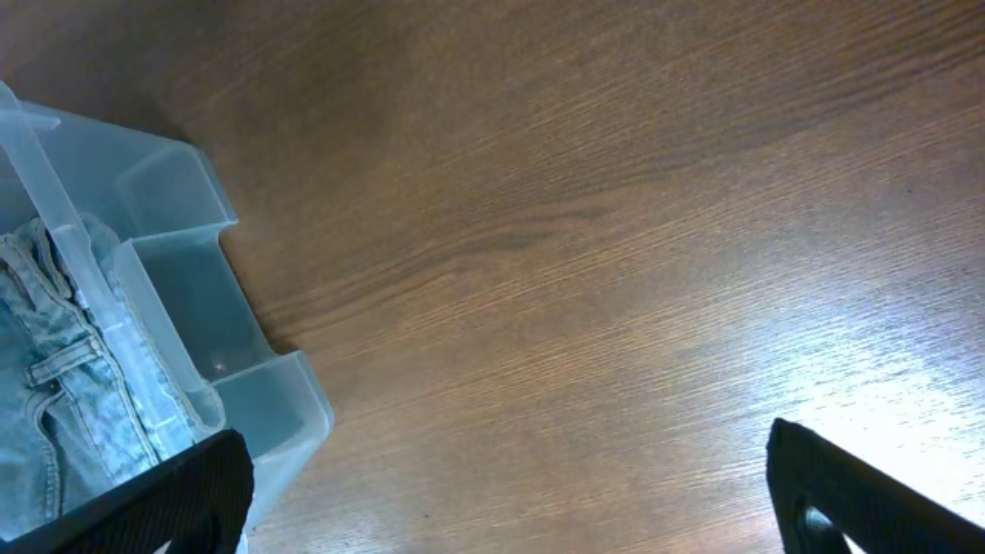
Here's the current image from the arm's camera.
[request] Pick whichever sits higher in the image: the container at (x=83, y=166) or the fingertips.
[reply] the container at (x=83, y=166)
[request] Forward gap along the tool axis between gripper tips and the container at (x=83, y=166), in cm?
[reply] 23
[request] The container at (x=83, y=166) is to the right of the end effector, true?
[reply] no
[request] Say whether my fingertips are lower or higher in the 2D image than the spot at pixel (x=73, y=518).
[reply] higher
